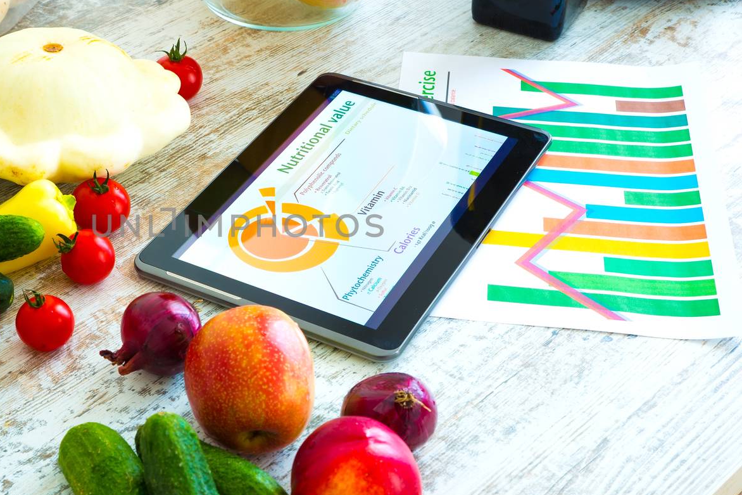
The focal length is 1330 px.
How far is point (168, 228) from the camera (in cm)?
82.7
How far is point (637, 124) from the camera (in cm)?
89.1
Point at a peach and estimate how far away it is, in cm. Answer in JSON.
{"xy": [251, 378], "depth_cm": 67.1}
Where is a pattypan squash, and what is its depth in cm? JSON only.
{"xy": [52, 104], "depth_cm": 83.4}
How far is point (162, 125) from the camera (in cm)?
86.4
